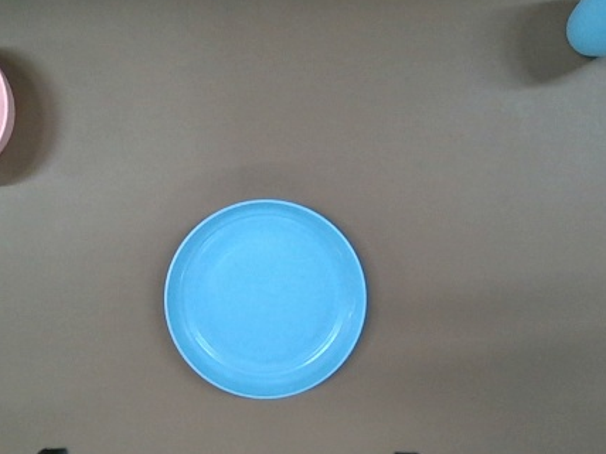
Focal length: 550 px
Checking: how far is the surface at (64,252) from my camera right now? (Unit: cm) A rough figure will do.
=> Close to 54 centimeters.
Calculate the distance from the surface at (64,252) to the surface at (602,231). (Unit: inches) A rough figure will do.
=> About 22 inches, straight-line.
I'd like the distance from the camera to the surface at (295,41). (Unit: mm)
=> About 550 millimeters.
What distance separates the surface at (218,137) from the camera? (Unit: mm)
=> Looks like 549 millimeters.
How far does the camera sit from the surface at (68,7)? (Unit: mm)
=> It's about 536 millimeters away.
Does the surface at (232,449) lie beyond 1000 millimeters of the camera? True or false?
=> False
